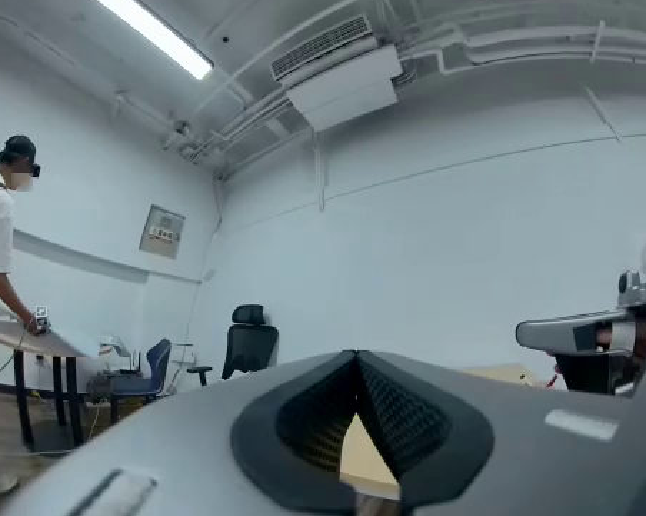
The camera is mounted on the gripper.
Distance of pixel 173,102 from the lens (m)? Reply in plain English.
1.80 metres.
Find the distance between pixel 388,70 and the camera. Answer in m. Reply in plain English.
That's 1.23 metres.
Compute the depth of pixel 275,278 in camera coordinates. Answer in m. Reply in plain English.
Approximately 1.95 metres.
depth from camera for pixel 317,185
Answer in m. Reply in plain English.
1.89 metres or so.
